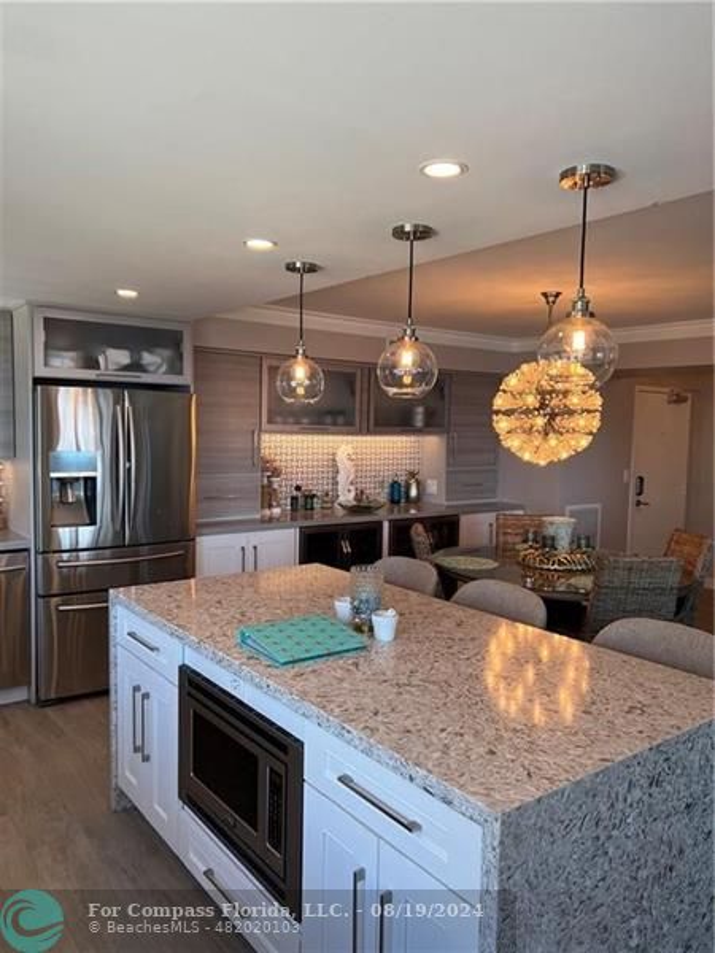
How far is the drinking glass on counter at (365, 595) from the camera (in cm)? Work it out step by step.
Endpoints: (366, 565), (363, 633)
Actual size ~ 23.8 cm
Apparent size = sqrt((366 - 363)**2 + (633 - 565)**2) = 68 px
Focal length ~ 670 px
Distance from the camera = focal length * actual size / apparent size = 670 * 23.8 / 68 = 234.5 cm
